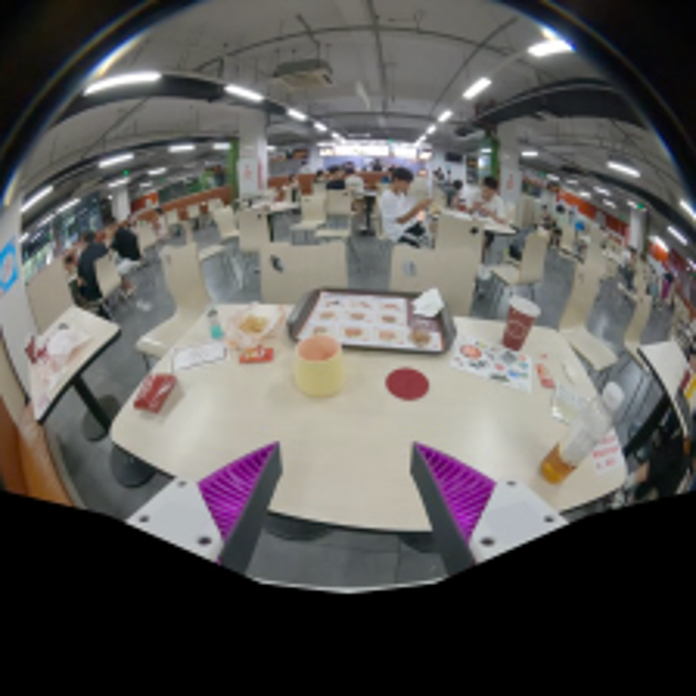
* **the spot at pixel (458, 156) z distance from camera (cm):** 601
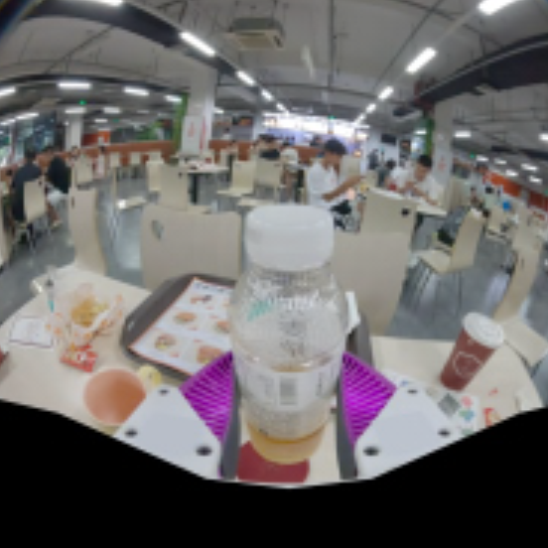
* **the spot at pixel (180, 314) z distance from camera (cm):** 50
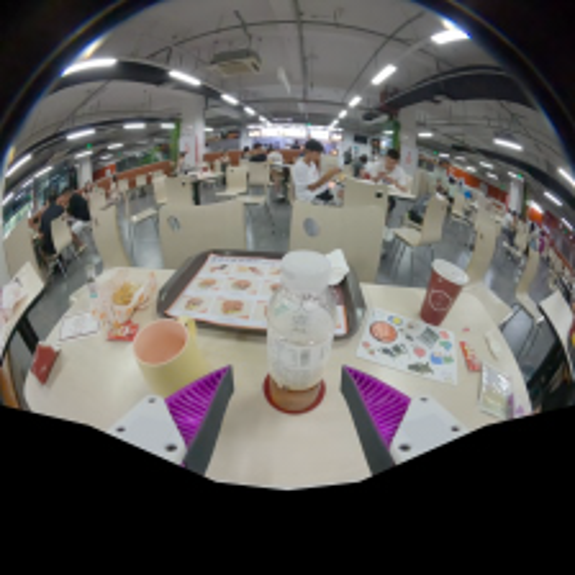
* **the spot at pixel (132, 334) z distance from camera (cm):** 35
